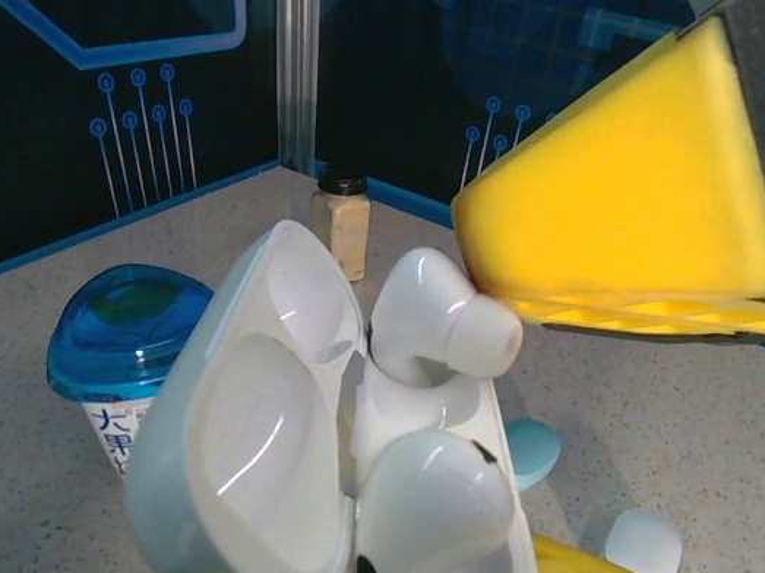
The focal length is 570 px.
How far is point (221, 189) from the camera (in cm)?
67.9
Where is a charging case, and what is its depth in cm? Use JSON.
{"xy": [242, 500], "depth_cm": 4.6}
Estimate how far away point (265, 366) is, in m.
0.061
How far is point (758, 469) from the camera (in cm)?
42.5
